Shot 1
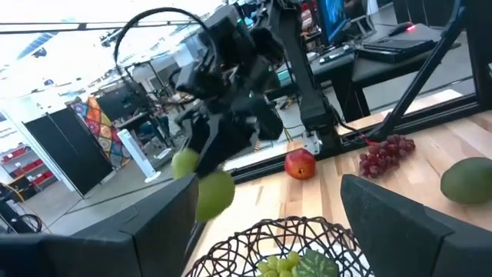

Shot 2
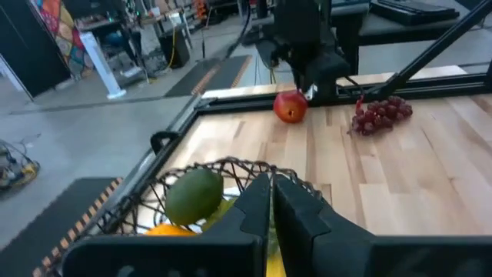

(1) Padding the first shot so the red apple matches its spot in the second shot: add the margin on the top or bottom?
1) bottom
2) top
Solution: 1
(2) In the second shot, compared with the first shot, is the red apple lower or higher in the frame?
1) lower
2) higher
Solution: 2
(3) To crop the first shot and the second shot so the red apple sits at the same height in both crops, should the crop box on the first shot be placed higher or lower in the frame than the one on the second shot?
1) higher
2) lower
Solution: 2
